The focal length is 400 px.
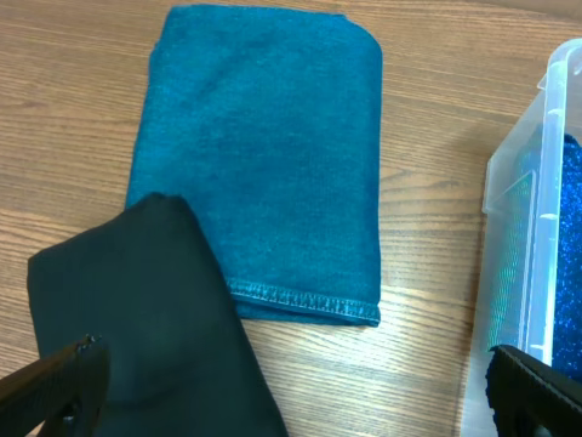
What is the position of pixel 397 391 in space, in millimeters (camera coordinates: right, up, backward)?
(88, -143, -323)

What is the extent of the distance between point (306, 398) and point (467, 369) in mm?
139

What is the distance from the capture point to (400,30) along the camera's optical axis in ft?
1.51

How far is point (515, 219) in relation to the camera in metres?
0.30

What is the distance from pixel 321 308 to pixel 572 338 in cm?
19.4

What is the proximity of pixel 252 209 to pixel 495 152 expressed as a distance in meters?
0.25

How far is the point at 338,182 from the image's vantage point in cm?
32.3

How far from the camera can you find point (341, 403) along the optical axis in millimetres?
319

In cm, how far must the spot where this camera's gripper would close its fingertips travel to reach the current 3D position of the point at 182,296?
20.0

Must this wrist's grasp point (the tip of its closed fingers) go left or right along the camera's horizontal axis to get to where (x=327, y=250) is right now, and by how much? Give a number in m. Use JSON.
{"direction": "right", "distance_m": 0.028}

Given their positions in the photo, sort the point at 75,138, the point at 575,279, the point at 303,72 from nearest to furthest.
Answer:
the point at 575,279 → the point at 303,72 → the point at 75,138

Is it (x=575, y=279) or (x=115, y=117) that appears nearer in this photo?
(x=575, y=279)

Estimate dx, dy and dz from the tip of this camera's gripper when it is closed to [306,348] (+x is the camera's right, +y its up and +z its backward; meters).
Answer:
(0.012, -0.077, -0.239)

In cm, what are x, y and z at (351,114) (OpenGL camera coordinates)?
(5.3, 9.1, -34.7)

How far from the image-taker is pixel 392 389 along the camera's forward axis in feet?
1.06

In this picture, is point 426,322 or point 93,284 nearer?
point 93,284

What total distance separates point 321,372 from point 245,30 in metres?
0.31

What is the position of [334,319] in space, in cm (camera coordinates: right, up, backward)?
(3.7, -8.7, -33.7)

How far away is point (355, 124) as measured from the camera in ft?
1.13

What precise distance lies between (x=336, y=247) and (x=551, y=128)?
169mm

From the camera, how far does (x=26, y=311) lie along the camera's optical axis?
341 millimetres

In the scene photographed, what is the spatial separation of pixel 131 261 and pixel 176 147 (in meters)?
0.12

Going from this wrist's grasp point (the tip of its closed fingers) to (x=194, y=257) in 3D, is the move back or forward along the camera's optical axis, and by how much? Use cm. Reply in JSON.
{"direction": "forward", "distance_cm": 18.8}

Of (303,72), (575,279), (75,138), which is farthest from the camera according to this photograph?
(75,138)

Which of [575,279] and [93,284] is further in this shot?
[575,279]

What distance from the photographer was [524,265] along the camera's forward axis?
0.836 ft

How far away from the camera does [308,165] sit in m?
0.33
